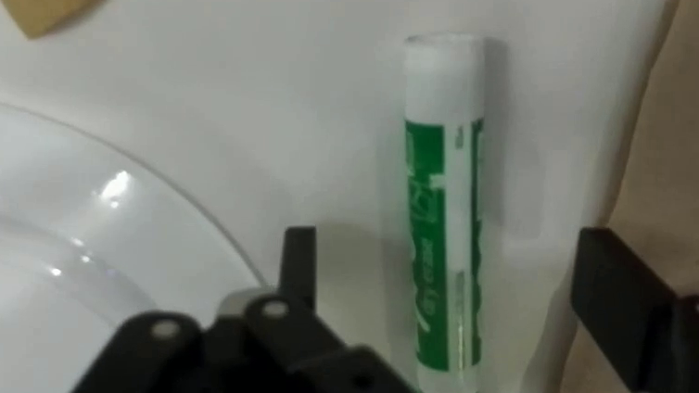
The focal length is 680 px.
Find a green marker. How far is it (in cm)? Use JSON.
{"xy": [445, 56], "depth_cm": 15.2}
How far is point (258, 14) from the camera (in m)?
0.156
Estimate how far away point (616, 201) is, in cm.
18.0
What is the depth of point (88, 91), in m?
0.157
